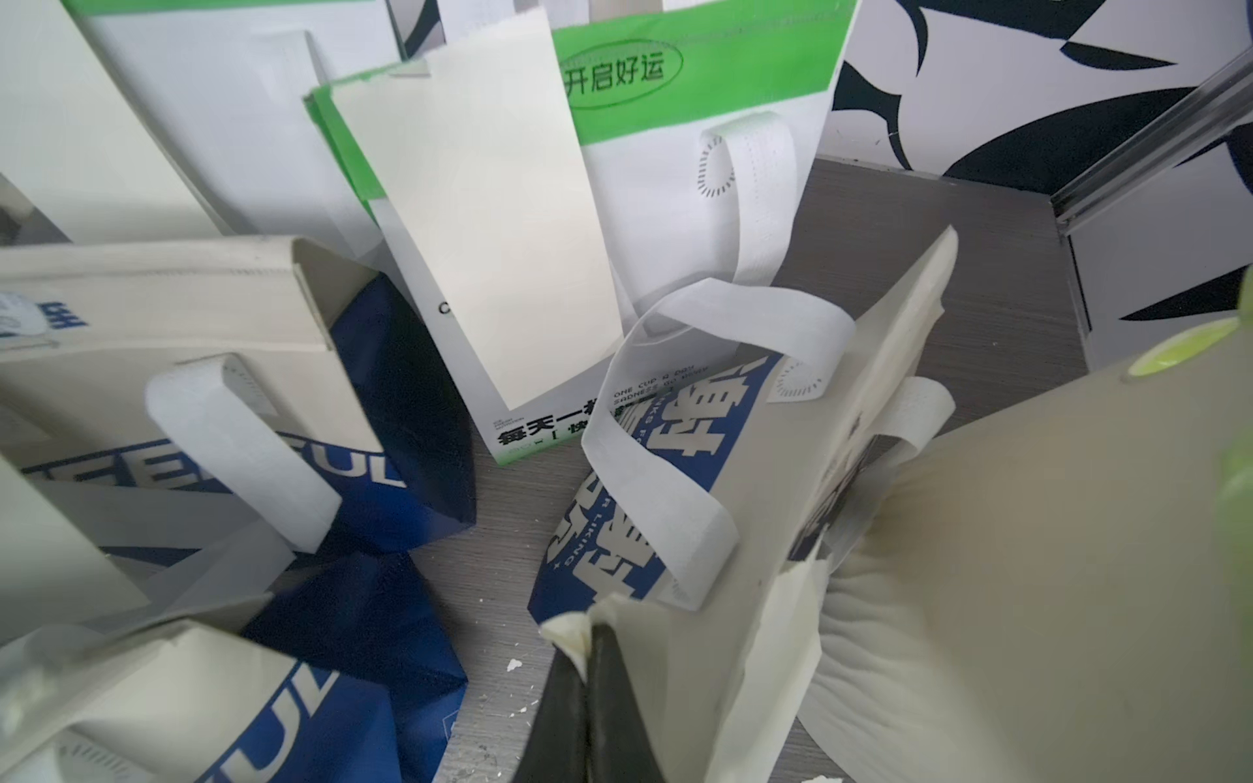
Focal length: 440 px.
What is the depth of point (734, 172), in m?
0.172
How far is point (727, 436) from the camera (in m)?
0.185
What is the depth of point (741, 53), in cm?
14.7
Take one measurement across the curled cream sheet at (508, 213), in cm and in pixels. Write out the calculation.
True span ≈ 6.5 cm
Endpoints: (419, 249), (589, 182)
Span in the image = √((589 - 419)² + (249 - 182)²) = 183 px
